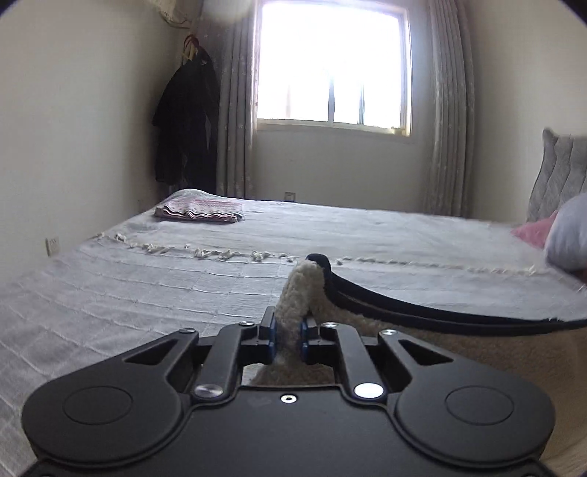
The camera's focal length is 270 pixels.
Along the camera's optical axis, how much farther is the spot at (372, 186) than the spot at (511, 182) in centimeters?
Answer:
Around 68 cm deeper.
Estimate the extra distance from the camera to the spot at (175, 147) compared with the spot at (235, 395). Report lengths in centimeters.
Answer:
About 174 cm further away.
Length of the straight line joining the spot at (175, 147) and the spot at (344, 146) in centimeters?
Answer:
My estimate is 133 cm.
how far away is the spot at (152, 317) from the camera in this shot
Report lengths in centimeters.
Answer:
About 36 cm from the camera.
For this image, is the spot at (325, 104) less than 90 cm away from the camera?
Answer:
no
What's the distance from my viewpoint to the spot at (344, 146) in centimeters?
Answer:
Its depth is about 210 cm.
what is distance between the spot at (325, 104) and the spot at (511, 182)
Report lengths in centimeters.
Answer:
Close to 166 cm.
